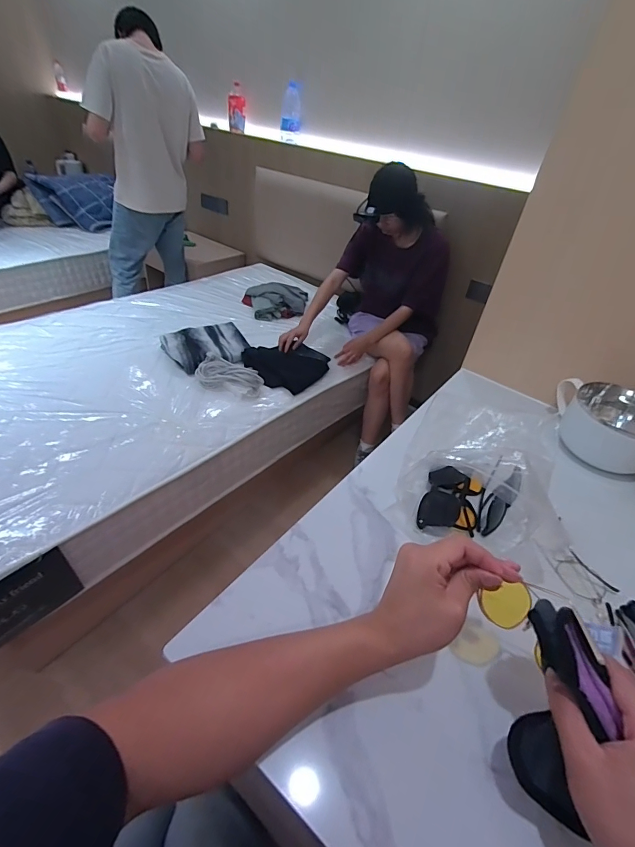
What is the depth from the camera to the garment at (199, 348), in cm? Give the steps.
Edges: (168, 356), (244, 338)
True size across the line of sight ≈ 31.3 cm
Size in pixels = sqrt((244 - 168)^2 + (356 - 338)^2) = 78 px
Focal length ≈ 390 px
Distance from the camera = focal length * true size / size in pixels = 390 * 31.3 / 78 = 156.5 cm
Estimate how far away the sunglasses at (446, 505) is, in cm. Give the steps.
Edges: (450, 466), (438, 529)
True size across the line of sight ≈ 9.3 cm
Size in pixels = sqrt((450 - 438)^2 + (529 - 466)^2) = 64 px
Distance from the camera = focal length * true size / size in pixels = 390 * 9.3 / 64 = 56.7 cm
